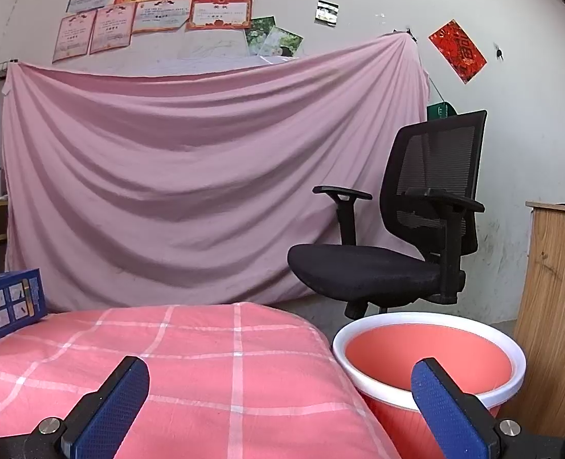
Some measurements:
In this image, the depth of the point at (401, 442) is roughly 268 mm.
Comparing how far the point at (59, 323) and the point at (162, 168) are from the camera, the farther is the point at (162, 168).
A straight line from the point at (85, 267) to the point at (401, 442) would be 1200 mm long.
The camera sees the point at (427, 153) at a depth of 996 mm.
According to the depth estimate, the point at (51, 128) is 996 mm from the camera.
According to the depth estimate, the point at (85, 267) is 1051 mm from the camera.
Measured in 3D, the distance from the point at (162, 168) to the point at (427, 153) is 962 mm.
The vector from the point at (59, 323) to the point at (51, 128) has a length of 1056 mm.
